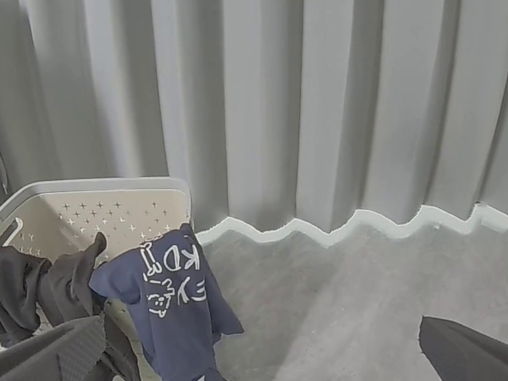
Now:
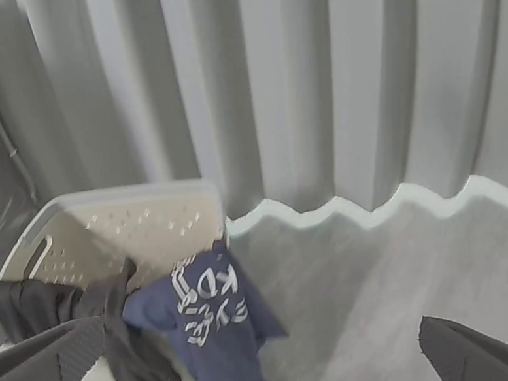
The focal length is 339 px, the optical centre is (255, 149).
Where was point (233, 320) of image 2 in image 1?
[193, 299]
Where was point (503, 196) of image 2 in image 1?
[454, 224]
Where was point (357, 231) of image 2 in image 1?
[315, 248]
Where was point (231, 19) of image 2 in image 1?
[215, 40]
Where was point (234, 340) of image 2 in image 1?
[192, 320]
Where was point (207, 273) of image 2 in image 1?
[173, 249]
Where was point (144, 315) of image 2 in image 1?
[109, 284]
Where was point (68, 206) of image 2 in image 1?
[42, 191]
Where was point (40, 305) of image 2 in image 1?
[9, 272]
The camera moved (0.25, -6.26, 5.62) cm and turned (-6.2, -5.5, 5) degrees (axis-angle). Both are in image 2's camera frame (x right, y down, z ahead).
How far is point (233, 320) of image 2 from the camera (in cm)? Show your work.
In image 1: (193, 299)
Lens distortion: too large to triangulate
Depth ≈ 43.1 cm
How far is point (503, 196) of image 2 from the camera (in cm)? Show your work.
In image 1: (454, 224)
Lens distortion: too large to triangulate
Depth ≈ 90.3 cm
